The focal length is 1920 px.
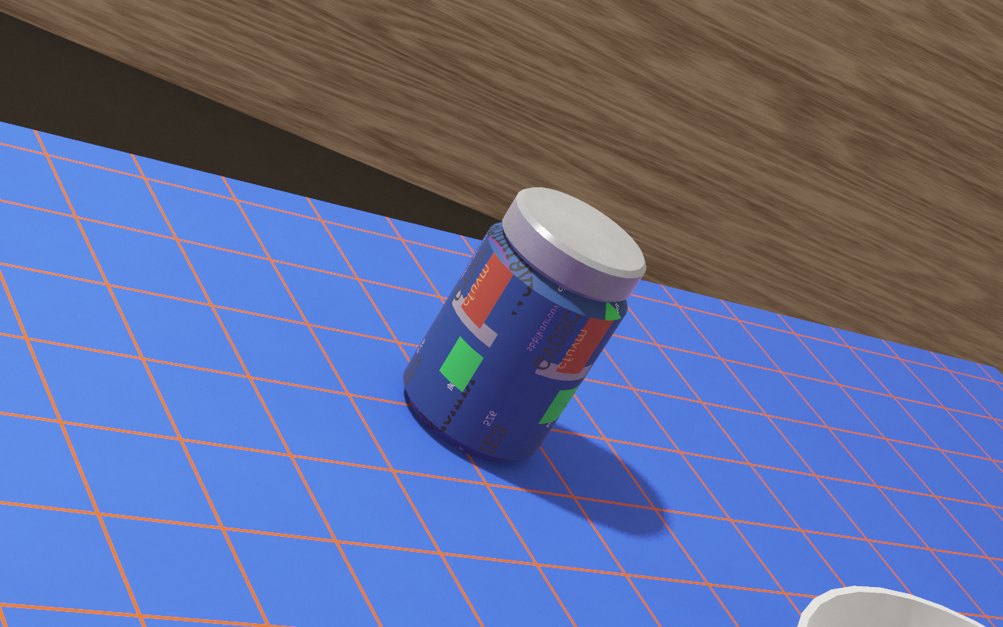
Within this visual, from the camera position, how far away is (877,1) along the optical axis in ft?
11.456

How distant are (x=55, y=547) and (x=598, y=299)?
0.770 feet

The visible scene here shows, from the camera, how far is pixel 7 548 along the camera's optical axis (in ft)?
1.815

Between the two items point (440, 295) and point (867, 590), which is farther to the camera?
point (440, 295)

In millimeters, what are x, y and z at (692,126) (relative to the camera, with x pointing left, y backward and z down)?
(-354, -3564, -347)

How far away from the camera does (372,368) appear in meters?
0.759

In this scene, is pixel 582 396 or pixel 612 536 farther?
pixel 582 396

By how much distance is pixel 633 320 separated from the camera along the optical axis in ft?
3.082

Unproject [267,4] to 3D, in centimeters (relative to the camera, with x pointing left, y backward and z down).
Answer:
(40.3, -330.2, -53.2)

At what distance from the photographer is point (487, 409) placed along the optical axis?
0.725 meters

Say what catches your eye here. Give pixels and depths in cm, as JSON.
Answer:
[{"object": "jar", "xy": [523, 325], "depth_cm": 71.0}]

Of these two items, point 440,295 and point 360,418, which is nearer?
point 360,418

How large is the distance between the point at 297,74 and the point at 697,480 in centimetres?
263.8

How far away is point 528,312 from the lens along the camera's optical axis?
708 millimetres

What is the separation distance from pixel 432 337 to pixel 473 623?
135 mm

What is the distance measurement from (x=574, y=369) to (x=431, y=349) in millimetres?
56

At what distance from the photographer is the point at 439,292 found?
0.851 meters

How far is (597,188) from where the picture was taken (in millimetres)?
3600
